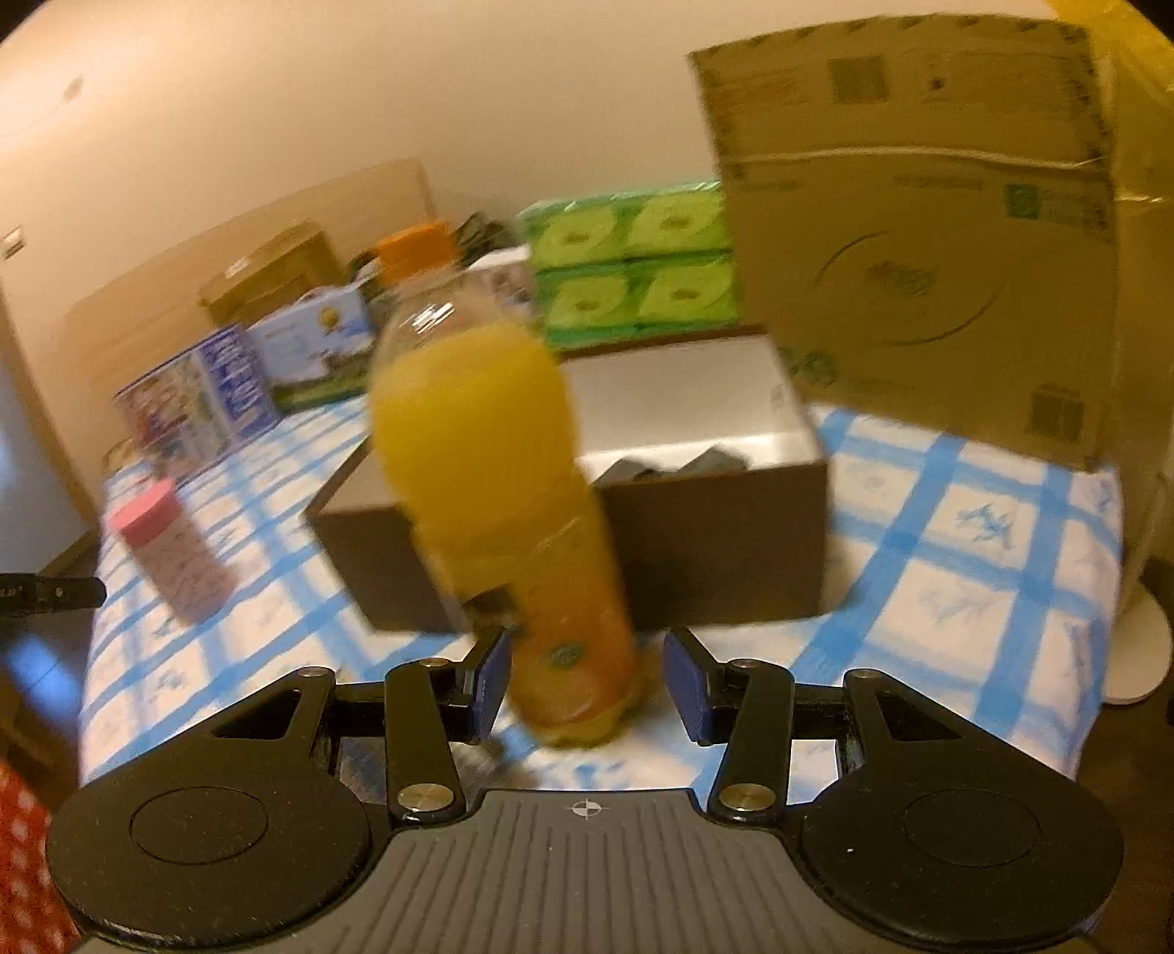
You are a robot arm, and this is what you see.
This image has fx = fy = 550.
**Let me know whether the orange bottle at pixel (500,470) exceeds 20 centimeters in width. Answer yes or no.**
No.

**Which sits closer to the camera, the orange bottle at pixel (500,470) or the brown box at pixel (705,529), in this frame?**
The orange bottle, by the look of it.

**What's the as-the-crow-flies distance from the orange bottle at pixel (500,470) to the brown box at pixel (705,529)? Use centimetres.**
About 13.7 centimeters, straight-line.

